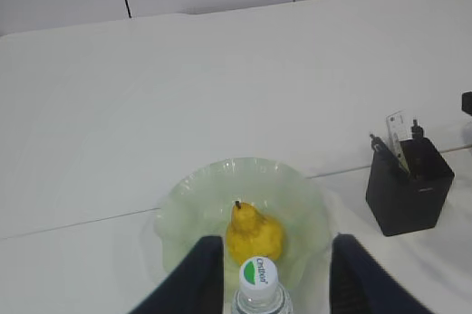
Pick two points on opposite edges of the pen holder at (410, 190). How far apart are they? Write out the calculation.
True size ≈ 12.0 cm
Opposite edges: (369, 204), (451, 170)
Size in the image = √((451 − 369)² + (204 − 170)²) = 89 px
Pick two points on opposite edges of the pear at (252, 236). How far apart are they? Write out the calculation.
True size ≈ 7.0 cm
Opposite edges: (226, 230), (283, 244)
Size in the image = √((283 − 226)² + (244 − 230)²) = 59 px
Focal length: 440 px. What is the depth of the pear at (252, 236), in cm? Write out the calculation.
Distance = focal length × true size / size in the image = 440 × 7.0 / 59 = 52.2 cm
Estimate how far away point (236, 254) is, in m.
0.537
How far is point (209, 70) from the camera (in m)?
0.897
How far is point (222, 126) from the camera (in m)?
0.770
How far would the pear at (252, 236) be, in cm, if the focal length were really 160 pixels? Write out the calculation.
Distance = focal length × true size / size in the image = 160 × 7.0 / 59 = 19.0 cm
